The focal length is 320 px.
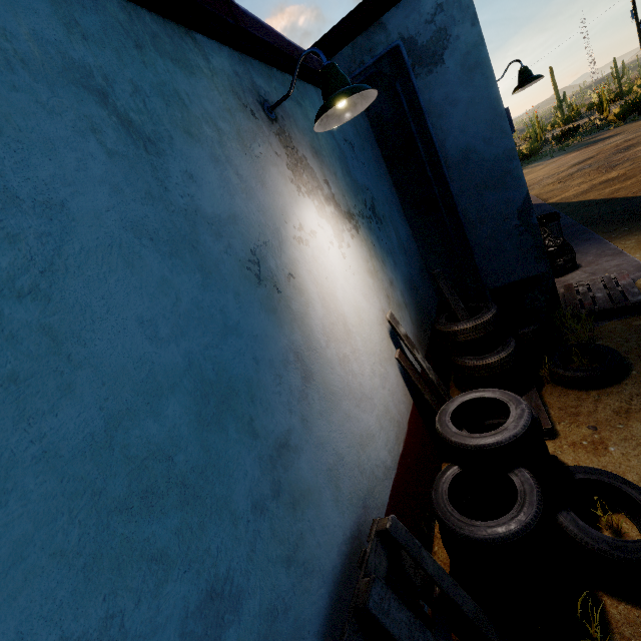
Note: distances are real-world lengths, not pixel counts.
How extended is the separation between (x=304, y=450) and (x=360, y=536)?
0.69 metres

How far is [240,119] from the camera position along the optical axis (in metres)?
2.00

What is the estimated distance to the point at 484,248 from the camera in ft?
15.9

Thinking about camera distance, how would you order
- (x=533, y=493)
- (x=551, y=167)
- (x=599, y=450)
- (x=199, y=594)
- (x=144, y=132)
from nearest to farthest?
(x=199, y=594) < (x=144, y=132) < (x=533, y=493) < (x=599, y=450) < (x=551, y=167)

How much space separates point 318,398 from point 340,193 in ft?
6.62

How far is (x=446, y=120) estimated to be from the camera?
437cm

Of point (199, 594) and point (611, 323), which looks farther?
point (611, 323)

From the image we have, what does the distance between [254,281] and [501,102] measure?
4379 millimetres

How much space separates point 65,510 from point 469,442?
2230 mm

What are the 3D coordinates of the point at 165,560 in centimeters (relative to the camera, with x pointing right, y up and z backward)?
(-48, -75, -100)

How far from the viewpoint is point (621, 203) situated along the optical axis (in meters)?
8.40

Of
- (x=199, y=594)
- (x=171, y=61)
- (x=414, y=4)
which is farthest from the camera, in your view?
(x=414, y=4)

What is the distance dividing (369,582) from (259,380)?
1079mm

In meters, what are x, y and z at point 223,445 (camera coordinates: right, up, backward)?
(-0.39, -0.50, -1.28)

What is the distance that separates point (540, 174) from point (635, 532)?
2386cm

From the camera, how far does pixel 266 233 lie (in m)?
1.90

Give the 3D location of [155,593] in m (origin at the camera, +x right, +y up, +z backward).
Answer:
(-0.49, -0.82, -0.96)

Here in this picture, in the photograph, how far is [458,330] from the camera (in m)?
3.42

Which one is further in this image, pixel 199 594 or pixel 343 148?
pixel 343 148

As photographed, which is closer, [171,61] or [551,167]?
[171,61]

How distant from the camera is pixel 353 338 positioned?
246cm

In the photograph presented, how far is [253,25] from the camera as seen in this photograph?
2.28 meters

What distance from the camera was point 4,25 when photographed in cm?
103
